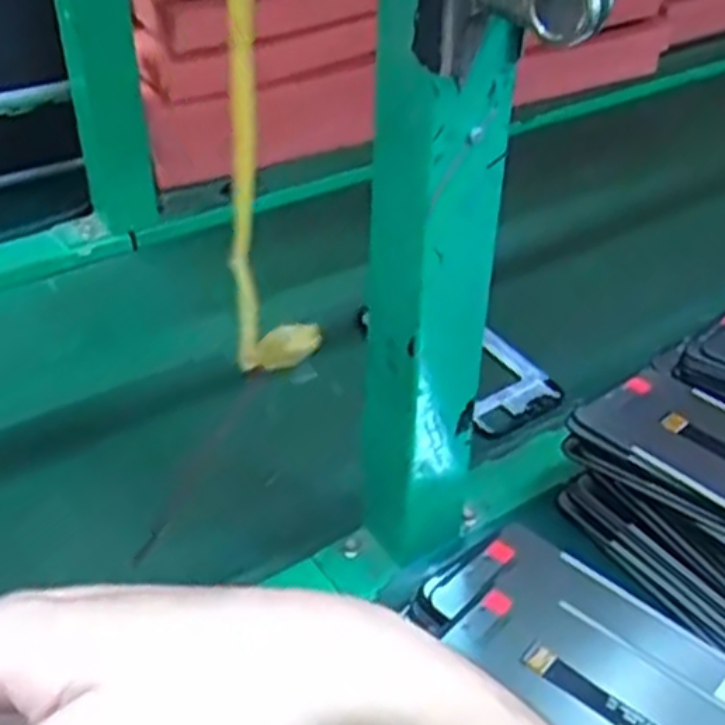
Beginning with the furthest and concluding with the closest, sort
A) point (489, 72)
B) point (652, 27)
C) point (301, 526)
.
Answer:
point (652, 27), point (301, 526), point (489, 72)

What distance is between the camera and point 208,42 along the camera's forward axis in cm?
72.3

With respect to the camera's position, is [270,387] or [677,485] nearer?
[677,485]

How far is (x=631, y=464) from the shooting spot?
1.686 feet

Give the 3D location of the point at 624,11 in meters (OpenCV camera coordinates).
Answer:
(0.286, -0.383, 1.047)

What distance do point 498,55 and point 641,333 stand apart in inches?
29.83

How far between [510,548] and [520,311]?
659mm

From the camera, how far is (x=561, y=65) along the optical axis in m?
1.19

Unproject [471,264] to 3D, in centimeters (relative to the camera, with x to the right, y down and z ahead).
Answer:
(4.7, -4.2, 42.1)

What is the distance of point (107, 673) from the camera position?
9.82 inches

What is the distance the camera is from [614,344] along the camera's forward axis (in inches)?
43.39

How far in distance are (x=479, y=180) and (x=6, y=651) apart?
24.6 centimetres

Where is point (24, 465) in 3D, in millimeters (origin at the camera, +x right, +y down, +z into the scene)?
(-203, 62, 605)

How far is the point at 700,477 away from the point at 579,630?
9.9cm

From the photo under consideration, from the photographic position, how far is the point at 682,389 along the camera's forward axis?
56.1cm

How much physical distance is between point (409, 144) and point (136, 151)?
43.8 cm

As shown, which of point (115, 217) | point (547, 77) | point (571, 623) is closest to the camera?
point (571, 623)

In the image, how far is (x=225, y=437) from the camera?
63.2cm

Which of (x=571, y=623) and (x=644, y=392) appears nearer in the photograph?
(x=571, y=623)

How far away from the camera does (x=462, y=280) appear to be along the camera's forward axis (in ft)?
1.39

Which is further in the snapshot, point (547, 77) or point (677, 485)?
point (547, 77)

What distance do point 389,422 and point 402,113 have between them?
167 mm

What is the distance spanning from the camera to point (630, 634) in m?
0.47
